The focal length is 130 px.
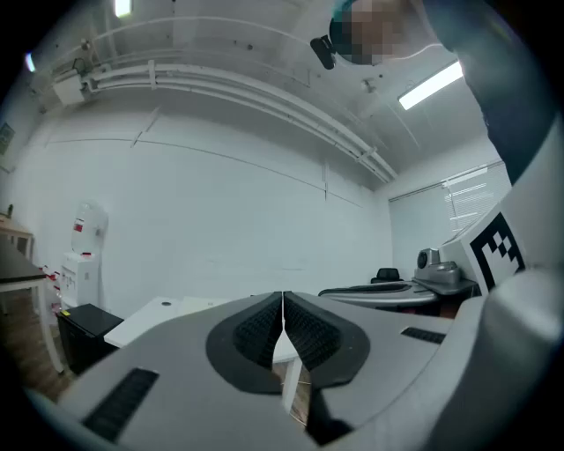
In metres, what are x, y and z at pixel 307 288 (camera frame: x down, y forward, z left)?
(0.708, 1.400, -0.281)

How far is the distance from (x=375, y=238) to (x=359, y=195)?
828 millimetres

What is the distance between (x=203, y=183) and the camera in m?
1.149

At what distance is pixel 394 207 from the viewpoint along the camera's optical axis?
1945mm

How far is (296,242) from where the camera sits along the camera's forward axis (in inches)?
56.93

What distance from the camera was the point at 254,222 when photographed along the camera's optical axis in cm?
129.6

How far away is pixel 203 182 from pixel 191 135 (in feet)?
2.150

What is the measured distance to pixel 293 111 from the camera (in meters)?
1.230

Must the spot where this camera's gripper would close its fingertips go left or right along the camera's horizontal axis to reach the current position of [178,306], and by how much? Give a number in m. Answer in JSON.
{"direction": "left", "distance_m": 0.661}

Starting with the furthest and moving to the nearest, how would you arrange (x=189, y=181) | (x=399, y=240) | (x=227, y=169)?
(x=399, y=240)
(x=227, y=169)
(x=189, y=181)

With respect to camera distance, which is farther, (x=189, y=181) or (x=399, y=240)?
(x=399, y=240)

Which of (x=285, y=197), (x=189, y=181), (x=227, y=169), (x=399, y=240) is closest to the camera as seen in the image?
(x=189, y=181)

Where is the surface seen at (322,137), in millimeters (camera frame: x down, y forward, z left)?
(-1142, 1501, -529)

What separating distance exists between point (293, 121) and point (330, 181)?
3.210 ft

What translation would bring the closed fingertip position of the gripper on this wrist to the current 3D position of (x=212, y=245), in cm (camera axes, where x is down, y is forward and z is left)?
(12.2, 99.2, 62.6)

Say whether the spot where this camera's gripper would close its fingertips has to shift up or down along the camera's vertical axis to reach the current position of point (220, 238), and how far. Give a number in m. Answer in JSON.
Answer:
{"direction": "down", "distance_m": 0.061}

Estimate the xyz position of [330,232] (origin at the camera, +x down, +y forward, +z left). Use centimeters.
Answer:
(8.4, 167.6, -62.5)

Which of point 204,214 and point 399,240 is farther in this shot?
point 399,240

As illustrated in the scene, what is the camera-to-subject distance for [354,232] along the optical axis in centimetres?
189.1

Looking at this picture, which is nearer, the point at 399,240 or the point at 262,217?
the point at 262,217

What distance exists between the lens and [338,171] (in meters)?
2.009

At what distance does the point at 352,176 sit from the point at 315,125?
1231 mm

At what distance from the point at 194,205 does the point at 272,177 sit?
0.879 metres

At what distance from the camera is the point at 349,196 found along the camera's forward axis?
1991mm

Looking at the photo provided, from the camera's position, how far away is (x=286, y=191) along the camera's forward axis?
59.62 inches

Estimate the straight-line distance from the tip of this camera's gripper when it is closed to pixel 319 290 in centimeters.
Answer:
158.9

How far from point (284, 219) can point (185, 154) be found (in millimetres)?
1272
